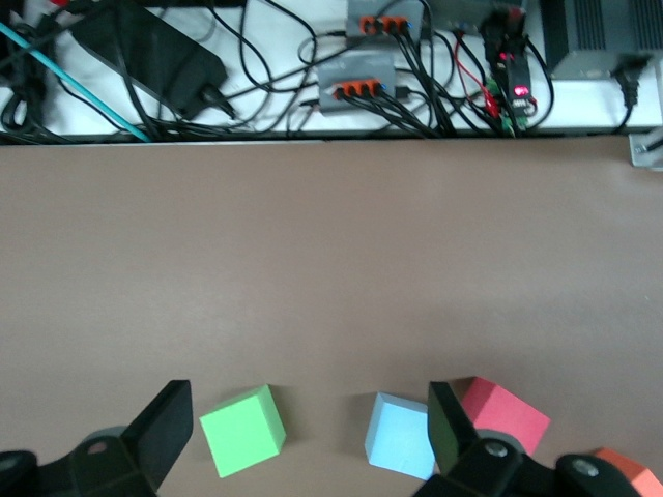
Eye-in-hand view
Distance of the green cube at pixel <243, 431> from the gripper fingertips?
About 260 millimetres
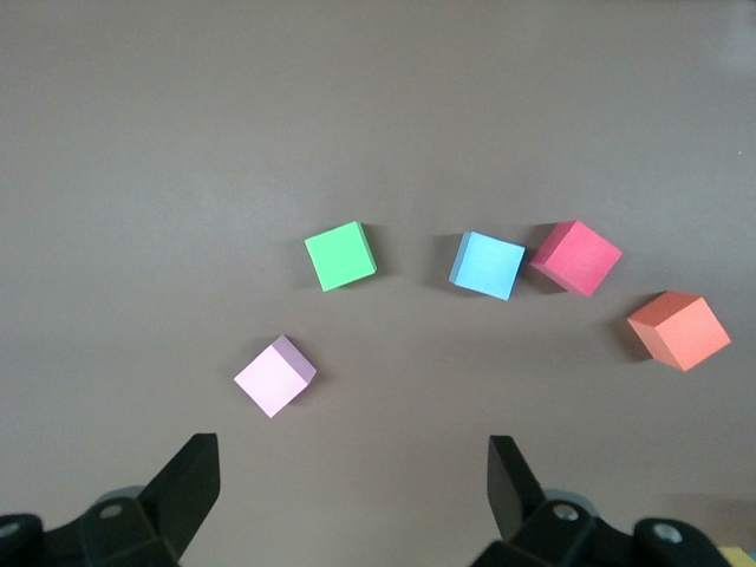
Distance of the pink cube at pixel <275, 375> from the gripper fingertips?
About 368 millimetres
